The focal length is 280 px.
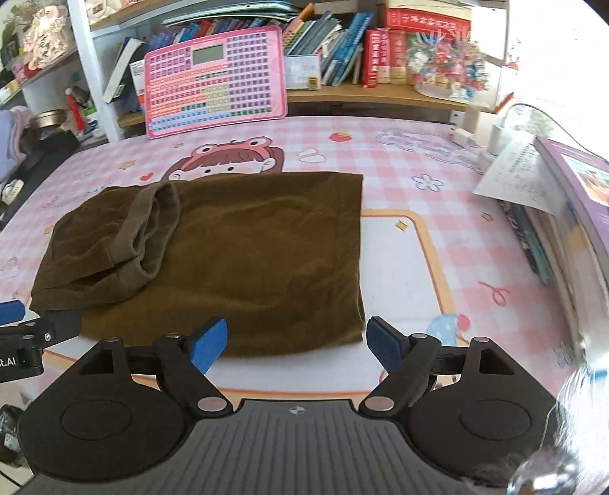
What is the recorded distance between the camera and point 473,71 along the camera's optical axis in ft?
1.407

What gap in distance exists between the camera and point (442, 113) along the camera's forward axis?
72.0 cm

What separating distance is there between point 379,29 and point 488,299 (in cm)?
58.0

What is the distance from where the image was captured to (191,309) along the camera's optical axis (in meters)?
0.225

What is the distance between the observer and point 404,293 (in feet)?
0.772

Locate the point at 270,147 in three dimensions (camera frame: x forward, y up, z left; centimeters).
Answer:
(44.0, 17.2, 3.9)

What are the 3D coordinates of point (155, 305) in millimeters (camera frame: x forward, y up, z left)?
(231, -46, 125)

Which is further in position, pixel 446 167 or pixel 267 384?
pixel 446 167

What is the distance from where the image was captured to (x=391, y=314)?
8.78 inches

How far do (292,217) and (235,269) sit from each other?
0.271 ft

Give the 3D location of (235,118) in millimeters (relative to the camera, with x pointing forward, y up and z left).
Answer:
(525, 275, 121)

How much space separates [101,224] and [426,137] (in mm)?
521

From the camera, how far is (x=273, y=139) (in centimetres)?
46.2

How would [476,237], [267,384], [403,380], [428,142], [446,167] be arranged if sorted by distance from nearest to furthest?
[403,380] → [267,384] → [476,237] → [446,167] → [428,142]

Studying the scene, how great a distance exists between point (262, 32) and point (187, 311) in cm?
55.6

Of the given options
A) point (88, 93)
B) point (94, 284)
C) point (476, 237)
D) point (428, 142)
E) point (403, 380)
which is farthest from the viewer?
point (88, 93)

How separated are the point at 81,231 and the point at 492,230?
46.8cm

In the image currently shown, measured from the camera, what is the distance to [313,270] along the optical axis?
0.241 metres

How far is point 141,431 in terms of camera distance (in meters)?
0.043

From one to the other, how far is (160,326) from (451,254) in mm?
285

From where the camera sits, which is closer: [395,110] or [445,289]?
[445,289]

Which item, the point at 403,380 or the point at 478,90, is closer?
the point at 403,380

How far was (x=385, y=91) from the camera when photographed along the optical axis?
524 mm
